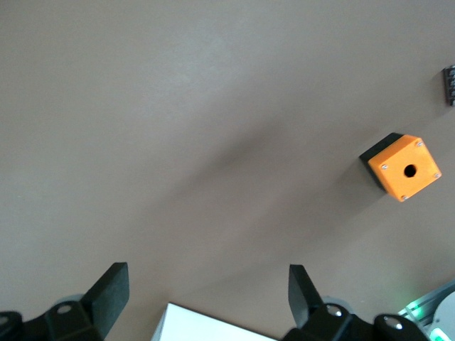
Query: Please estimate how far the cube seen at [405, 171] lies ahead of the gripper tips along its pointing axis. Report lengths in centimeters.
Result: 27.3cm.
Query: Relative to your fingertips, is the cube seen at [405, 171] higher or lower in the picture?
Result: Higher.
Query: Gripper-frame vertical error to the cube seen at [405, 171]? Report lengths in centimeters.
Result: 2.8cm up.
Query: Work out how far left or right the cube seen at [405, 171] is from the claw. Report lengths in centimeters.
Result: 29.4cm right.
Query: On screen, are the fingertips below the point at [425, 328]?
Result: No.
